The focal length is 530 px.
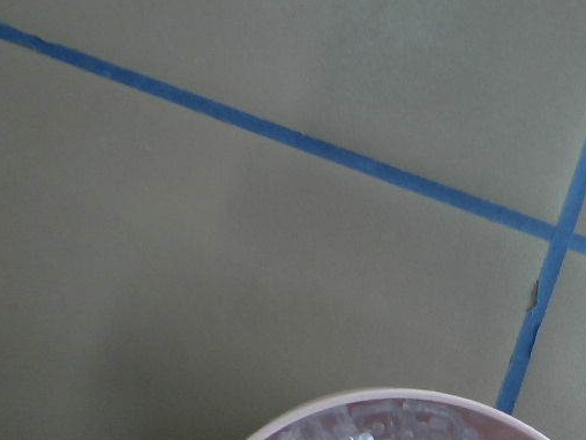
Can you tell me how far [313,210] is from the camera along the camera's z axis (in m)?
0.321

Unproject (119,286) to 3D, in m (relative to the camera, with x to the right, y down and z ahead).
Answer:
(-0.104, 0.040, 0.317)

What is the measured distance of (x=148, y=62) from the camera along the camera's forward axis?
1.080 feet

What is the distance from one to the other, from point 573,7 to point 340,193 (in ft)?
0.606

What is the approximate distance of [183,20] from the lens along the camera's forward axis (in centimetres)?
33.2

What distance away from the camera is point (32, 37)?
33.0 cm

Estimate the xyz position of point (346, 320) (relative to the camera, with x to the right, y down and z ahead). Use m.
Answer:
(0.031, 0.059, 0.315)

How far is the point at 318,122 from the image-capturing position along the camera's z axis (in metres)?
0.326

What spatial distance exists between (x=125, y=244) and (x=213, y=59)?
0.415 ft

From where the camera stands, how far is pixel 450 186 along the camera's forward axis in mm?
322

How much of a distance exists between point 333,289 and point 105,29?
8.49 inches

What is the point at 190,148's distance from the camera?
1.064 ft

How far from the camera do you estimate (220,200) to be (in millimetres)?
322

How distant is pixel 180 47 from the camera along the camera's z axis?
13.00 inches

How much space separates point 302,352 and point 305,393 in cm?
2.3

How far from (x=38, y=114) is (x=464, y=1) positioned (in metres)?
0.274

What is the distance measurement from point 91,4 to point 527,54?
274 mm

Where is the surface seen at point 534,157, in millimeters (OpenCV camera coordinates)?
(144, -37, 324)
